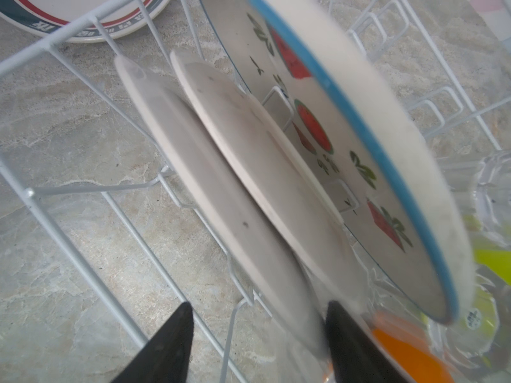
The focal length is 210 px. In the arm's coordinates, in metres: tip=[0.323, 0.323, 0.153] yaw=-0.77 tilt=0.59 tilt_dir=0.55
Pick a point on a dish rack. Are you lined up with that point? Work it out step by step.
Dish rack: pixel (446, 125)
Where the gripper would land: (235, 256)
Offset right in the image ~ 0.272 m
Offset up in the image ~ 0.149 m
Image right, in the arm's axes = (cos(yaw), sin(yaw)) = (cos(-0.77), sin(-0.77)) = (0.718, -0.696)
Image up, in the arm's axes = (-sin(yaw), cos(yaw)) = (0.696, 0.718)
Move = offset right * image right + offset up * image up = 0.272 * (0.718, -0.696) + 0.149 * (0.696, 0.718) = (0.299, -0.082) m
Goal = tip + move = (0.323, 0.323) + (0.299, -0.082) = (0.622, 0.241) m
Distance to move = sqrt(0.299**2 + (-0.082)**2) = 0.310 m
Lined up (within 0.02 m)? 0.310 >= 0.02, so no
